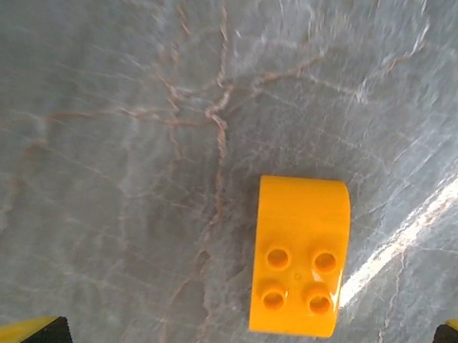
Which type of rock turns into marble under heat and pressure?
Limestone

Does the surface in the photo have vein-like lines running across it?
Yes, it has pale and brownish veins running across it.

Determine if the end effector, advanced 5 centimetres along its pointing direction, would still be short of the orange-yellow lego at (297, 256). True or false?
false

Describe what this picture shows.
An orange-yellow toy building block lies on a dark grey, marble-like surface with pale and brownish veins, with the tips of a gripper just visible at the lower corners.

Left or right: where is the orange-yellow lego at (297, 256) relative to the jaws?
right

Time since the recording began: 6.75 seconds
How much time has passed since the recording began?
6.75 seconds have passed since the recording began.

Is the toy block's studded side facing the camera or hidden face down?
Its studded side is facing the camera.

